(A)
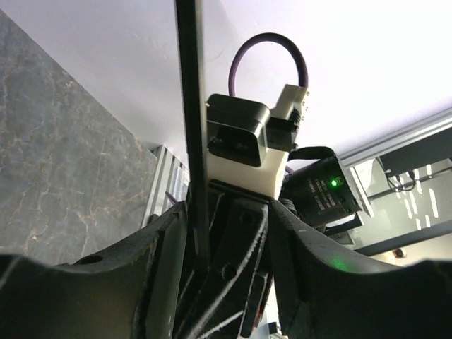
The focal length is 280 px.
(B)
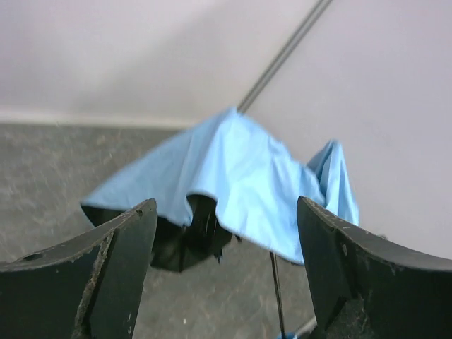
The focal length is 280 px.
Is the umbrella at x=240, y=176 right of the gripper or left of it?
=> right
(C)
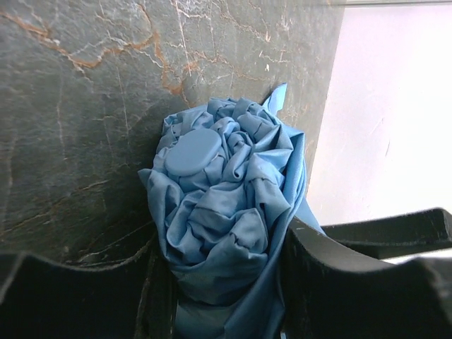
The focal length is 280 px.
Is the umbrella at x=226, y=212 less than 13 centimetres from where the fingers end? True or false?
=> true
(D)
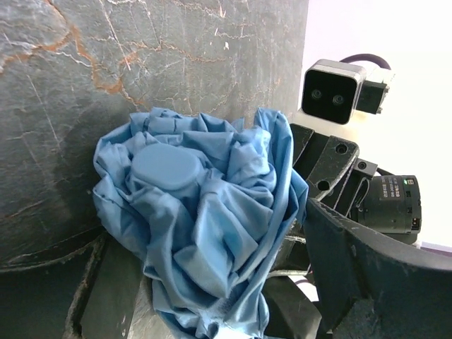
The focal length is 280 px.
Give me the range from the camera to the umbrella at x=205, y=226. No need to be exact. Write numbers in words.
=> nine centimetres
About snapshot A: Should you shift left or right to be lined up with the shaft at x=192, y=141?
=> left
